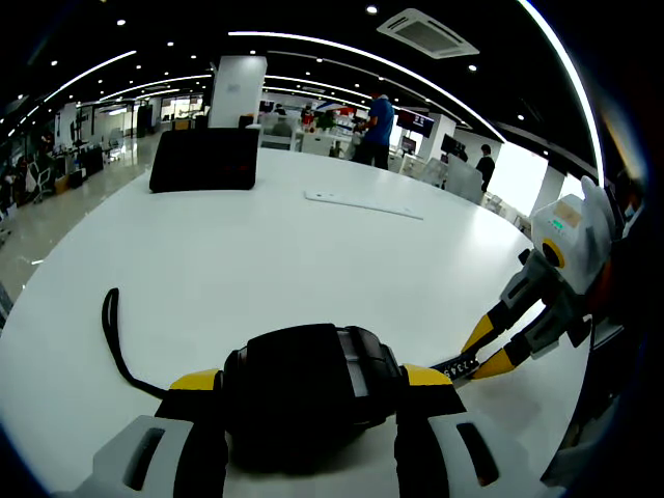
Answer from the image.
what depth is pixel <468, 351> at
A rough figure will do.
~18 centimetres

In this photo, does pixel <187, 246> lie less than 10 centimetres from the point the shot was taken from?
no

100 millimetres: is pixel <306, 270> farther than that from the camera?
yes

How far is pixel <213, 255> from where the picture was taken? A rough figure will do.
~23 centimetres

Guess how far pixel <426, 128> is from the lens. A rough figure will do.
~321 centimetres

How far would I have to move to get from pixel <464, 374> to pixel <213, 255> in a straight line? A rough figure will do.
~29 centimetres

